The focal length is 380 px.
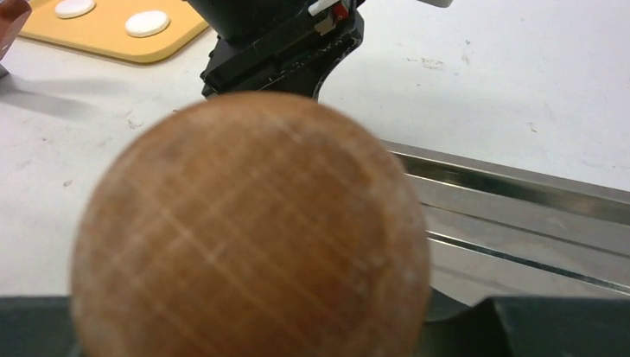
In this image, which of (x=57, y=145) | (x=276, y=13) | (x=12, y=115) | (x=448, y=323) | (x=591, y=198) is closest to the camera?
(x=448, y=323)

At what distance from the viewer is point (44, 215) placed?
28.1 centimetres

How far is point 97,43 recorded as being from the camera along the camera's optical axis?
448mm

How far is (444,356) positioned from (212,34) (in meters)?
0.471

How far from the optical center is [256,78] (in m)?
0.219

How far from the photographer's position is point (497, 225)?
23.7 cm

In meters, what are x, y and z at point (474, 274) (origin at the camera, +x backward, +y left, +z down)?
(-0.217, -0.093, 0.056)

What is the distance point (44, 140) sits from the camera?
0.343 metres

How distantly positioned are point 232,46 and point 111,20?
37.0cm

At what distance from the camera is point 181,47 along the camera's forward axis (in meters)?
0.430

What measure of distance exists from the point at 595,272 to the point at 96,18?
0.596m

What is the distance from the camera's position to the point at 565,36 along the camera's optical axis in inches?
14.70

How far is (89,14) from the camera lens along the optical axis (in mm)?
507

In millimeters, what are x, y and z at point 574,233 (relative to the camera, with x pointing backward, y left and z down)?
(-227, -159, 34)

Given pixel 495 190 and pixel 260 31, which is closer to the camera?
pixel 260 31

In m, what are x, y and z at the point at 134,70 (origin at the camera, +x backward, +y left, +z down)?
(-0.409, 0.197, -0.118)

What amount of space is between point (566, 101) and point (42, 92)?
50.9 cm

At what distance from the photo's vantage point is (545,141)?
28.1 centimetres

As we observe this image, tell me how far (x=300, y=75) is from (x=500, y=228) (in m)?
0.156

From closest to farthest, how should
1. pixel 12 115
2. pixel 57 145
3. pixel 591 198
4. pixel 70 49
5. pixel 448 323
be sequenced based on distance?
pixel 448 323 < pixel 591 198 < pixel 57 145 < pixel 12 115 < pixel 70 49

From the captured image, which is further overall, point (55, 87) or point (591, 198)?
point (55, 87)

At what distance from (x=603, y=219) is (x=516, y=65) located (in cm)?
17.6
